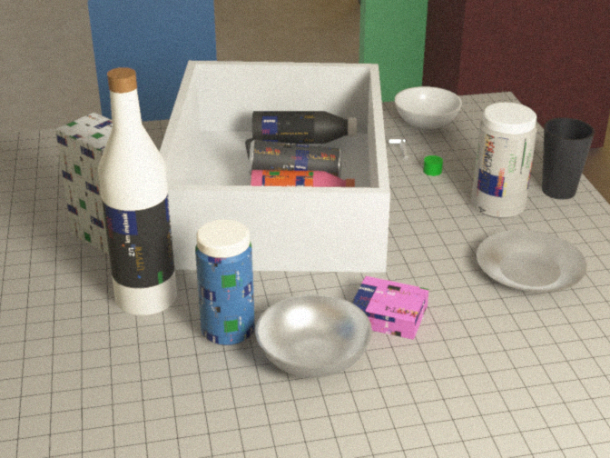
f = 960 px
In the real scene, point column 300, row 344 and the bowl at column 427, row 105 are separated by 0.66 metres, point to point.
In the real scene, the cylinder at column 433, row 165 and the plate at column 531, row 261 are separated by 0.26 metres, point to point.
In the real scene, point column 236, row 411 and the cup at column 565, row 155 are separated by 0.63 metres, point to point.
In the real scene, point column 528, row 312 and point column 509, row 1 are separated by 1.65 metres, point to point.
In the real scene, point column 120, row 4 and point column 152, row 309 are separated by 1.50 metres, point to point.
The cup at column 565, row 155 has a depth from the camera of 1.36 metres.
